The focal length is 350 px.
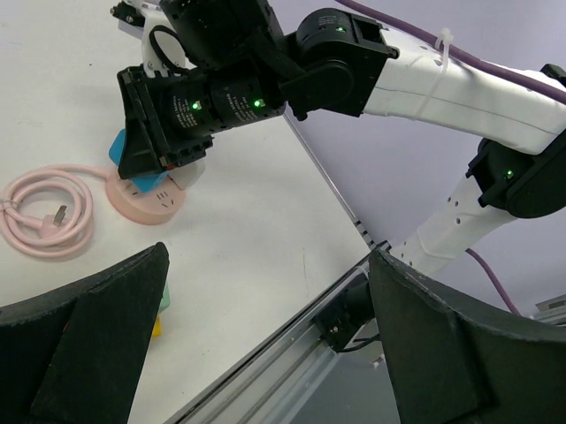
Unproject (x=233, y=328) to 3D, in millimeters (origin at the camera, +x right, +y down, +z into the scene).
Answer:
(-64, 154, 466)

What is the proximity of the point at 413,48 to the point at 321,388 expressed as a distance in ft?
1.497

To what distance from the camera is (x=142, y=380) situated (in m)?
0.363

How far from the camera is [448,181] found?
74.9 centimetres

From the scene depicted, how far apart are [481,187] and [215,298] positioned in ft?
1.167

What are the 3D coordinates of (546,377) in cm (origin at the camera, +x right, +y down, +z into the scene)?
(4.0, 2.5, 5.2)

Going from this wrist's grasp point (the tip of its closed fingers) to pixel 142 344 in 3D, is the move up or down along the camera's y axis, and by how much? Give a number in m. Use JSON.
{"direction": "down", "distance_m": 0.029}

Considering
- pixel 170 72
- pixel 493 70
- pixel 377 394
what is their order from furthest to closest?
1. pixel 377 394
2. pixel 170 72
3. pixel 493 70

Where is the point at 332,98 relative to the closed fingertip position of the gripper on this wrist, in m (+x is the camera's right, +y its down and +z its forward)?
(0.045, -0.107, 0.117)

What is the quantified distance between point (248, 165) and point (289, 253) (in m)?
0.189

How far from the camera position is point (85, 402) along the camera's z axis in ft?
0.288

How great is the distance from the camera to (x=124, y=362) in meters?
0.109

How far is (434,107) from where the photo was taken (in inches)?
11.44

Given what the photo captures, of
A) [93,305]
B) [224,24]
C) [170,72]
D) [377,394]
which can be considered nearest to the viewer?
[93,305]

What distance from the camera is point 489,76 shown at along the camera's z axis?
28.0 cm

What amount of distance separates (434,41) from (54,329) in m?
0.322

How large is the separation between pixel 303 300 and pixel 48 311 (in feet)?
1.717

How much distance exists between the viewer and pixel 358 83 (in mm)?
269

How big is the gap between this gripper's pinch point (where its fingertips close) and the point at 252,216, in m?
0.454

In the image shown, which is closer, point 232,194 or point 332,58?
point 332,58

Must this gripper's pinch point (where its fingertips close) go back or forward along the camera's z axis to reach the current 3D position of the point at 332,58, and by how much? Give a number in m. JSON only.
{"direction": "forward", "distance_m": 0.103}

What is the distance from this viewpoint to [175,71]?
0.326 meters

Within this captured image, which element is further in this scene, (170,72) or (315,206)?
(315,206)

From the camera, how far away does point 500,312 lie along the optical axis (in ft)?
0.272

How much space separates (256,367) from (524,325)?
17.03 inches

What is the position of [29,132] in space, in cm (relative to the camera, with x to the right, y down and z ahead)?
(-30.7, -9.9, 41.6)

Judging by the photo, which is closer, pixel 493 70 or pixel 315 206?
pixel 493 70
